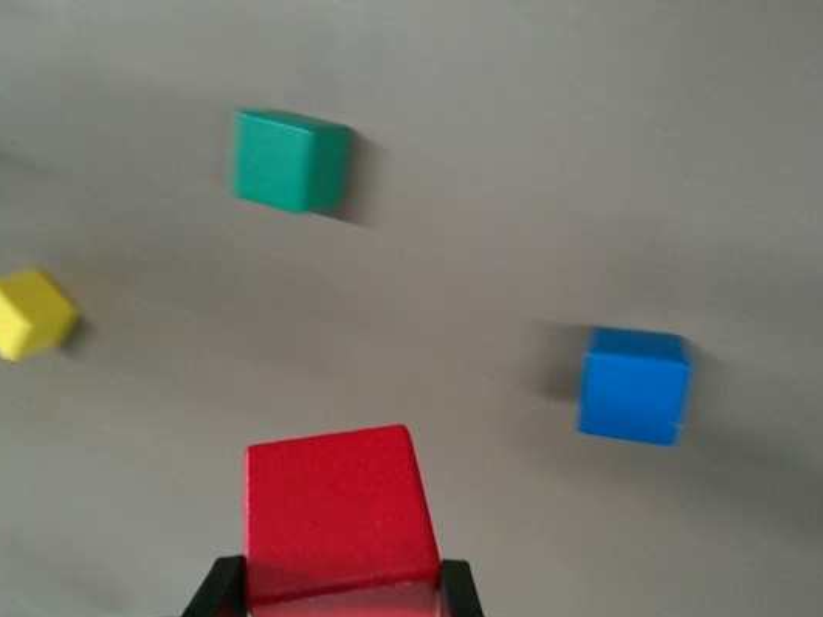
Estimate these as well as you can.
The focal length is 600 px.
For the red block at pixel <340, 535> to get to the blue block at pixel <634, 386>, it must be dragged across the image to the right.
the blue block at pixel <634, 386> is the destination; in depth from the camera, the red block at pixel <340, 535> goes farther
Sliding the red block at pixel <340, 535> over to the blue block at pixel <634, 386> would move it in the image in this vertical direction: up.
